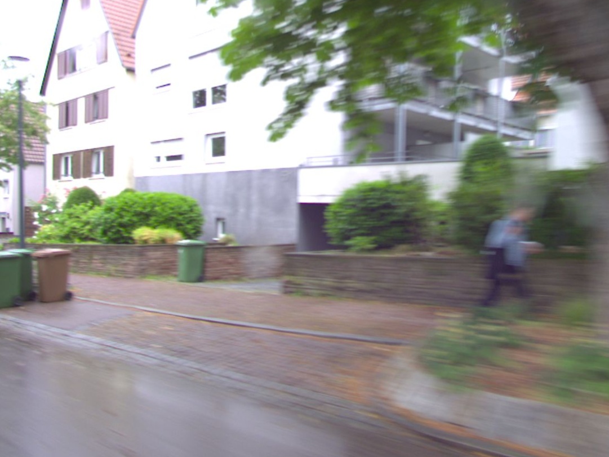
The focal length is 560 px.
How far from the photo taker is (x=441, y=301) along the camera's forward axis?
899 cm

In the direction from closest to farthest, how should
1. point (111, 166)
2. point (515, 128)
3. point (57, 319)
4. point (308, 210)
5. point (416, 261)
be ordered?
point (416, 261)
point (57, 319)
point (308, 210)
point (515, 128)
point (111, 166)

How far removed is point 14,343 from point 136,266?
3.69 metres

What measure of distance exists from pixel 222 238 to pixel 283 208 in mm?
3562

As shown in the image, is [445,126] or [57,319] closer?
[57,319]

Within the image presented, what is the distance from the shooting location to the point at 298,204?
17.0 metres

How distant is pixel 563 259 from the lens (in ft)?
26.5

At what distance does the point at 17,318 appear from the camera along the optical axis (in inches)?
397

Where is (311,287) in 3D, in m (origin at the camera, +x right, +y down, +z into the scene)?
(0.14, 1.11, 10.87)

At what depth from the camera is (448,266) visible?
8.93 meters

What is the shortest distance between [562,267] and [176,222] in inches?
479

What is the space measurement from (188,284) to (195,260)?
0.64 m

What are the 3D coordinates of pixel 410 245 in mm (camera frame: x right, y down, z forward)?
(2056, 311, 10781)

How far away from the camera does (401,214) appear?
1085 centimetres

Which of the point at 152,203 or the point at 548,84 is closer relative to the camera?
the point at 548,84

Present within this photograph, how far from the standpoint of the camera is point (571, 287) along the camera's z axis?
7.67 m

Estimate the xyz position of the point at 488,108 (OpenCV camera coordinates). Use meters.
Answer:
(6.79, -4.31, 20.53)

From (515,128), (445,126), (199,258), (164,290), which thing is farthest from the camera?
(515,128)

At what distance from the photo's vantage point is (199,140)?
2074 centimetres

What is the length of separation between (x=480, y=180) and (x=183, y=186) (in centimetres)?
1408

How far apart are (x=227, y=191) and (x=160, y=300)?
826cm

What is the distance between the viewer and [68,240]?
21.2m
